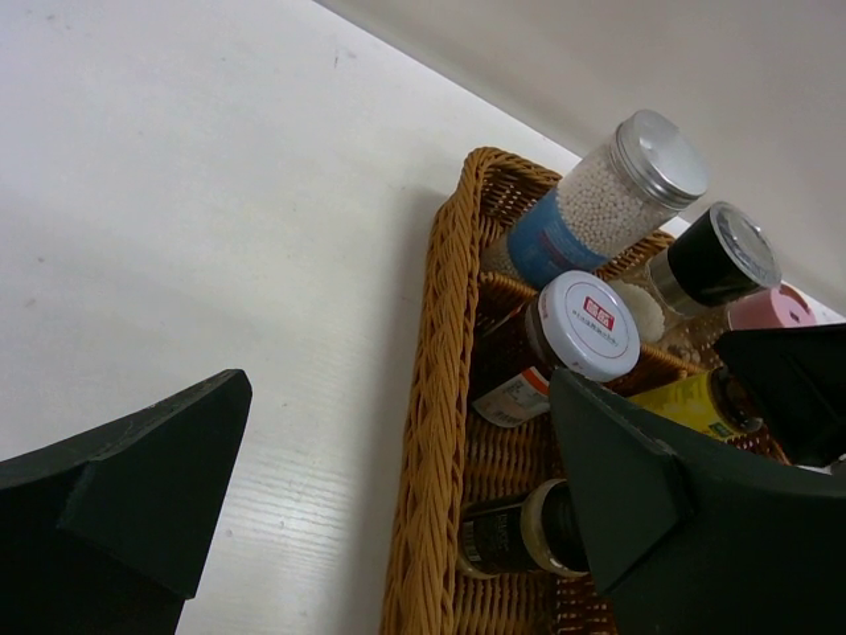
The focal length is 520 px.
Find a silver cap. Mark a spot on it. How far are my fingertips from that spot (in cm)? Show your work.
Where the fingertips would meet: pixel (396, 382), depth ≈ 14.9 cm
Silver cap: pixel (653, 152), depth ≈ 26.7 cm
Ahead = object depth − fingertip depth = 26.7 − 14.9 = 11.8 cm
Right of the fingertips ≈ 13.0 cm
Down from the fingertips ≈ -10.6 cm
Straight-line distance = √(ahead² + right² + down²) = √(11.8² + 13.0² + (-10.6)²) = 20.5 cm
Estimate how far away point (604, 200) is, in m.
0.285
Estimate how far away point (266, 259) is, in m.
0.314
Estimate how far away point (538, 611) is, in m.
0.286
